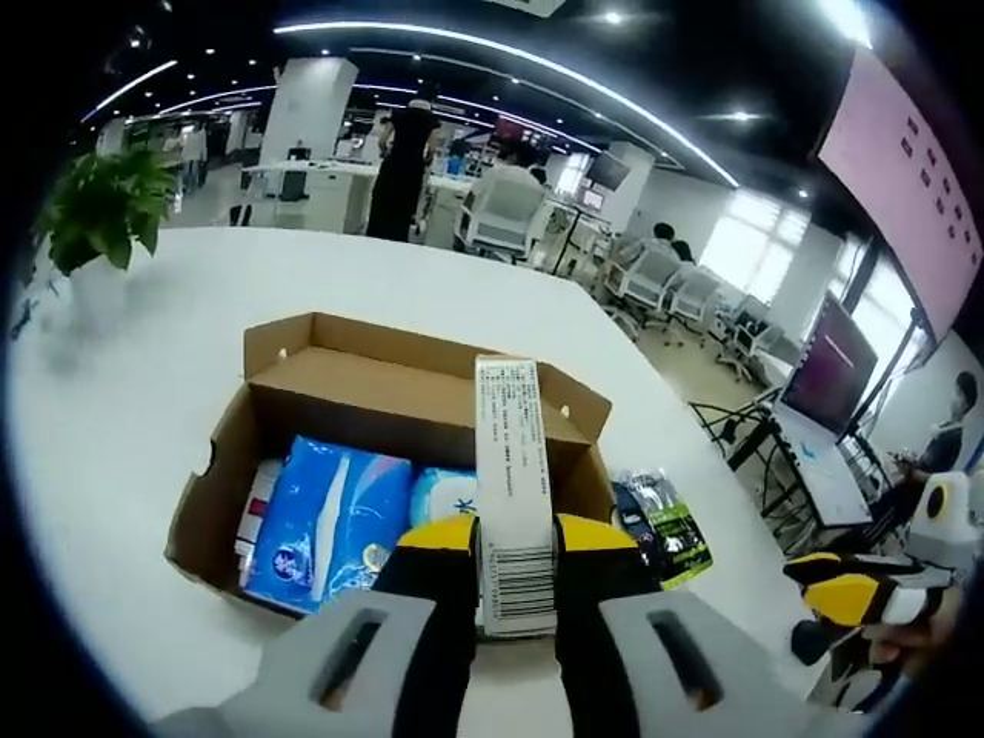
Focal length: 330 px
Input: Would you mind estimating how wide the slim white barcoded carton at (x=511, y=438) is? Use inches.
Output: roughly 1.0 inches
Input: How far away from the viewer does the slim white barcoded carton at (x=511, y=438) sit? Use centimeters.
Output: roughly 12.7 centimeters
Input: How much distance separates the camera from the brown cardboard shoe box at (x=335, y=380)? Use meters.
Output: roughly 0.249 meters
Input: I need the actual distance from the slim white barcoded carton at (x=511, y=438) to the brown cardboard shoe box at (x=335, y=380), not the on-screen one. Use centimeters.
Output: roughly 19.5 centimeters
